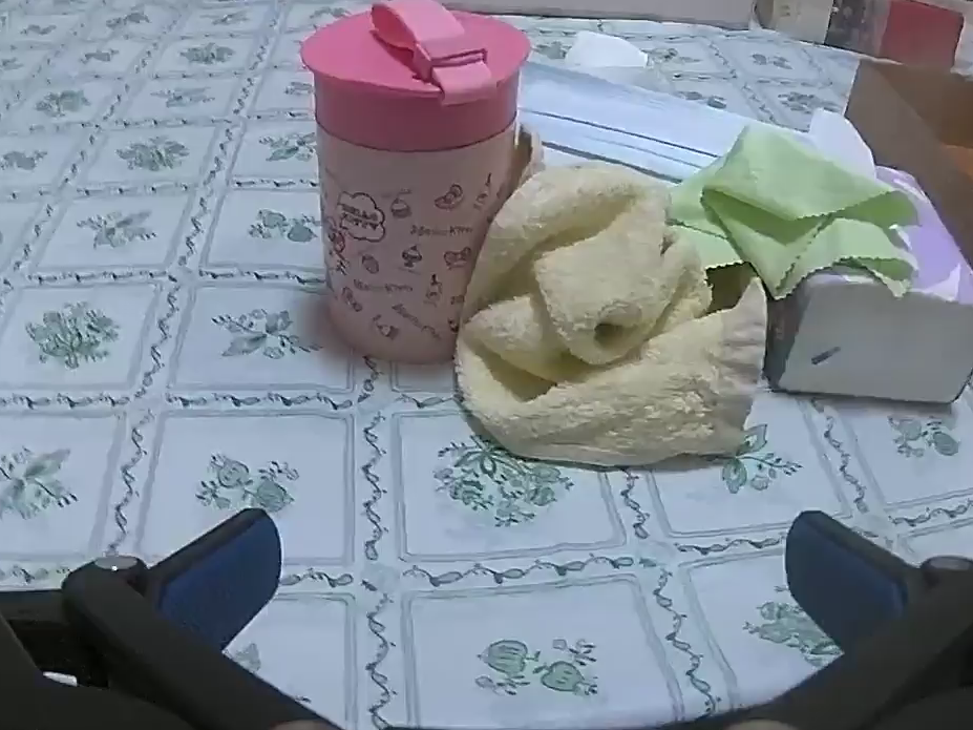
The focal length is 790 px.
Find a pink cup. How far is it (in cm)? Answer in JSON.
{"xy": [418, 85], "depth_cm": 26.6}
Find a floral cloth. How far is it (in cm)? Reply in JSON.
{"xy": [21, 328], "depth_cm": 32.8}
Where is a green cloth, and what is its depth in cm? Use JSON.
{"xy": [779, 209], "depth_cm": 33.4}
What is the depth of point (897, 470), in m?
0.324
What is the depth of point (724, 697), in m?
0.233
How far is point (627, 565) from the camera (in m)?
0.278
